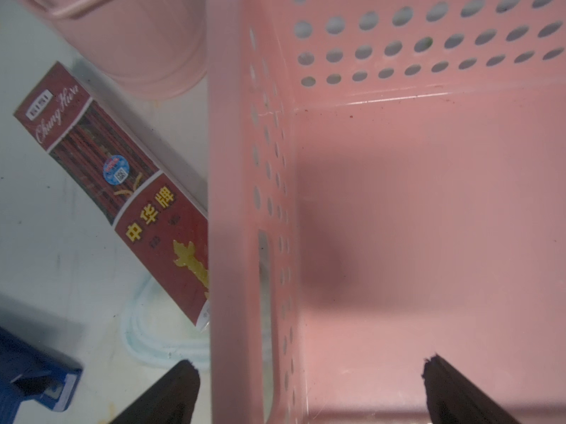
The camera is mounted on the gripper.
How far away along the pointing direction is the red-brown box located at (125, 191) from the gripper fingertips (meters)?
0.083 m
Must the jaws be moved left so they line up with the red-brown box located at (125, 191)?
yes
